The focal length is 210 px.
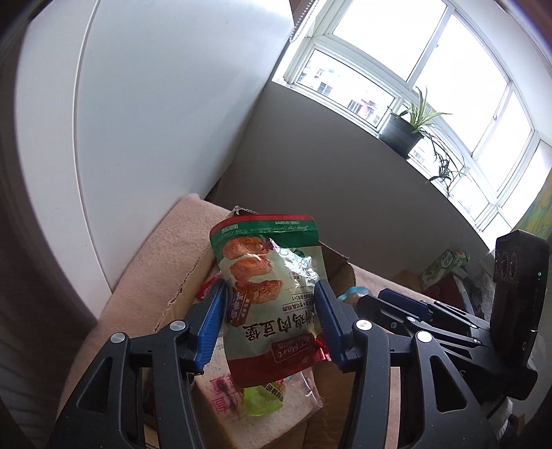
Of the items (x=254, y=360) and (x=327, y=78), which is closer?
(x=254, y=360)

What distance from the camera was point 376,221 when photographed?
802 millimetres

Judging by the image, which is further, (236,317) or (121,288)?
(121,288)

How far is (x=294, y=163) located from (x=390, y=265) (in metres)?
0.713

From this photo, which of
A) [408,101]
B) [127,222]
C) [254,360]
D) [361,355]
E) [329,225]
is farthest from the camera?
[408,101]

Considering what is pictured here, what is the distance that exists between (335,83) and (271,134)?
2.964ft

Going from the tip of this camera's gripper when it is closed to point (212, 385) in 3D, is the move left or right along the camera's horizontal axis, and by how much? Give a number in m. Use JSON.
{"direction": "left", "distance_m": 0.045}

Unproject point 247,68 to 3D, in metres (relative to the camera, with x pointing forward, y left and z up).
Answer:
(0.309, 0.046, 0.297)

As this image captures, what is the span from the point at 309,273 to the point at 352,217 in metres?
0.749

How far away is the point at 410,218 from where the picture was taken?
2.527ft

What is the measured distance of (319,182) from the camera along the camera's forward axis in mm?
737

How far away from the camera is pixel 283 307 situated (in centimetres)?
10.1

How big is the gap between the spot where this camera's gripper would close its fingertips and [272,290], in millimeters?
25

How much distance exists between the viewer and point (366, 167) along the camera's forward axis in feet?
2.214

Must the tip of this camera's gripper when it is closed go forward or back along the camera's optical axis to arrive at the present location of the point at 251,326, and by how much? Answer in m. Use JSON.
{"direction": "back", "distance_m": 0.036}

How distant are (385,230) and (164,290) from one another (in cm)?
87.0

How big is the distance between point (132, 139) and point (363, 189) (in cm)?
75.2

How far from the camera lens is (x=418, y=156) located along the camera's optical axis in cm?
128.5

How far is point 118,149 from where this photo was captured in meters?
0.118

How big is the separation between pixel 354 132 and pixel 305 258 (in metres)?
0.638

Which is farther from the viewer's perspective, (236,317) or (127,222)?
(127,222)

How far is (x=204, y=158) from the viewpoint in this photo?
372 mm

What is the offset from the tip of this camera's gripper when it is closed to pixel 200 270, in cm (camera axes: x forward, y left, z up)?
(5.7, 6.7, -0.4)

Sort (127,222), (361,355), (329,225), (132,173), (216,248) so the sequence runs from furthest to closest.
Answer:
1. (329,225)
2. (127,222)
3. (132,173)
4. (216,248)
5. (361,355)

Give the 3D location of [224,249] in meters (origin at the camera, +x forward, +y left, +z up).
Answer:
(0.120, 0.028, -0.012)

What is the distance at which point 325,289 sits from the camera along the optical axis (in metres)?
0.106

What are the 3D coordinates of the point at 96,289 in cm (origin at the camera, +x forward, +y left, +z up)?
(13.4, 15.7, -5.4)
